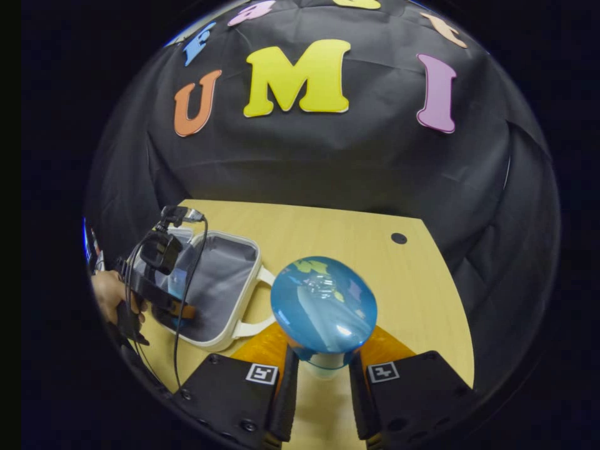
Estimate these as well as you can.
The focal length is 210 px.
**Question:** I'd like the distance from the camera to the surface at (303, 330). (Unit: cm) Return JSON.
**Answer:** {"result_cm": 6.8}

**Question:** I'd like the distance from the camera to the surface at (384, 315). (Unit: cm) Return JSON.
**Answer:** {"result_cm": 35.6}

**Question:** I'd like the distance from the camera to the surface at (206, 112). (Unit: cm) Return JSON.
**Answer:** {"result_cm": 60.5}

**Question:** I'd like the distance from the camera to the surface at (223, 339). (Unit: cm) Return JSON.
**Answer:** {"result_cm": 26.7}

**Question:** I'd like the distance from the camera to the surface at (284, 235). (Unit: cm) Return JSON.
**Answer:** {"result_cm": 59.1}

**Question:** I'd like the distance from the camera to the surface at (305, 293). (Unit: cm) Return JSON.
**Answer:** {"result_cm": 7.7}

